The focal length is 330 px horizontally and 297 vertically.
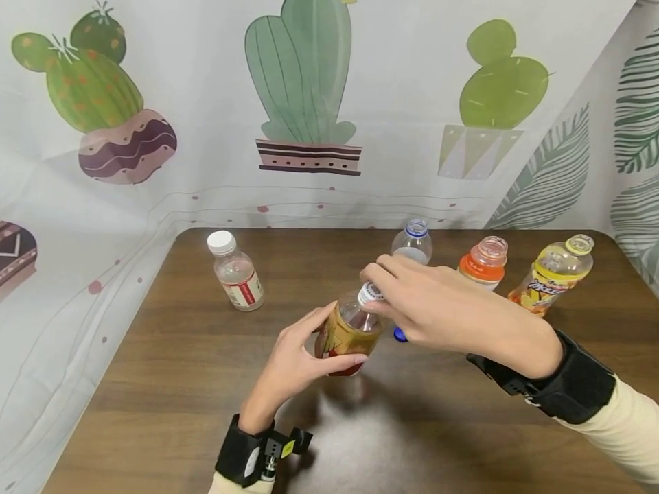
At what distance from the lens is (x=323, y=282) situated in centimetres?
67.8

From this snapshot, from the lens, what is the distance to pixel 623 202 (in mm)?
620

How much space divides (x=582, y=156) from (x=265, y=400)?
26.70 inches

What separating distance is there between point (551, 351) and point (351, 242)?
0.524 metres

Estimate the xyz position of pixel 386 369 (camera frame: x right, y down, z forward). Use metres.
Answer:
(0.097, 0.230, 0.553)

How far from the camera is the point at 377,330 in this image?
0.360 meters

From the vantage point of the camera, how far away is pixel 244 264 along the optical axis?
21.95 inches

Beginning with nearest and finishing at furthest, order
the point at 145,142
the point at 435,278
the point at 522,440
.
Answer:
the point at 435,278
the point at 522,440
the point at 145,142

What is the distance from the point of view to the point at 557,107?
0.488 metres

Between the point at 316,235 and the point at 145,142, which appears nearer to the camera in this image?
the point at 145,142

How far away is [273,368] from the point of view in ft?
1.236

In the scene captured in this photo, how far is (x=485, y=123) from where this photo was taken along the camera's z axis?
1.713 feet

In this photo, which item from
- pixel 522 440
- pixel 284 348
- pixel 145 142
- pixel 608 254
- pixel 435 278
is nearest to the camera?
pixel 435 278

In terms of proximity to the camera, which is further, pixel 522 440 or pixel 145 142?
pixel 145 142

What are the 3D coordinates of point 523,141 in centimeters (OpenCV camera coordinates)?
(32.4, -19.7, 54.1)

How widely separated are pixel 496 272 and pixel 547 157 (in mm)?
269

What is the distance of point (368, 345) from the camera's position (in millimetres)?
381

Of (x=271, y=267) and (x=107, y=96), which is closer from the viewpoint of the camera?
(x=107, y=96)

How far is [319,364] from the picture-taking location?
0.379 m

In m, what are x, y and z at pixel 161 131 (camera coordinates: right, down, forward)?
(-0.290, -0.221, 0.578)

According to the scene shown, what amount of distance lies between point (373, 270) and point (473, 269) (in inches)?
10.15

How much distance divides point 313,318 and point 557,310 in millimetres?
476

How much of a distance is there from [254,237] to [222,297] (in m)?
0.175
